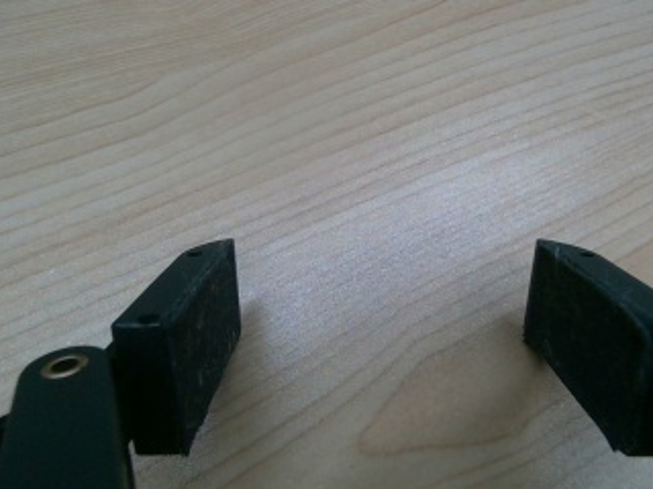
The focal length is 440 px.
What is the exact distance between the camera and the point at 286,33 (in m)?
0.163

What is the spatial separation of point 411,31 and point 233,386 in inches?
5.38

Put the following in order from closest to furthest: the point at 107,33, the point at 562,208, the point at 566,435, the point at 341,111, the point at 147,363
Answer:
1. the point at 147,363
2. the point at 566,435
3. the point at 562,208
4. the point at 341,111
5. the point at 107,33

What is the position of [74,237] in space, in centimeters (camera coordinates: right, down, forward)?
(-6.9, -0.2, 12.3)

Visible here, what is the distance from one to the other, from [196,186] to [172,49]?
64mm

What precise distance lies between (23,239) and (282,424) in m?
0.088

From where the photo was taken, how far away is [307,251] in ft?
0.387

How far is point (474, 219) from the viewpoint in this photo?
12.1cm

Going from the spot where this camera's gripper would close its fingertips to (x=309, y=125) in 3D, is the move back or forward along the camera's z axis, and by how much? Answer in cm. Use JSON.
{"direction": "forward", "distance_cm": 2.7}

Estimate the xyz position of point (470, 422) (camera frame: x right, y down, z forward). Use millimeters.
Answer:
(31, 39, 95)

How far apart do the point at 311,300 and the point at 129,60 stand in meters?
0.114

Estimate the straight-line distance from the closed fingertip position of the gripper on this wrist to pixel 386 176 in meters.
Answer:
0.032

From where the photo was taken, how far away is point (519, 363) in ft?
0.332

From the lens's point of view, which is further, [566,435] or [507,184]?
[507,184]

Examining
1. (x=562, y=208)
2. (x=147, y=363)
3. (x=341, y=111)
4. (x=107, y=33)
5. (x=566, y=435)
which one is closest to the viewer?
(x=147, y=363)

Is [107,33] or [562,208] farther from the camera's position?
[107,33]

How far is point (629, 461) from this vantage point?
0.089m

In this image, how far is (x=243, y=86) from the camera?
15.0 cm

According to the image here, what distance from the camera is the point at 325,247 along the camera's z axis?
0.118 m

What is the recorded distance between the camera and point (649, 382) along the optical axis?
0.198 feet

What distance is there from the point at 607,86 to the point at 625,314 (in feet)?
0.376

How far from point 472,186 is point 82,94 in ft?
0.428

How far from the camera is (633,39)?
0.512 feet

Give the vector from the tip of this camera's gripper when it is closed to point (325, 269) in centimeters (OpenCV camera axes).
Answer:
(-1.3, -0.1, 0.2)

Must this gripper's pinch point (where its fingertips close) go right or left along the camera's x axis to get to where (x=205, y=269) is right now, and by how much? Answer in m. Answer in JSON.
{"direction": "left", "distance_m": 0.034}

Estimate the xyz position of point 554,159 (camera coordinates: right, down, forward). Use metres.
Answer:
(0.068, -0.025, 0.130)
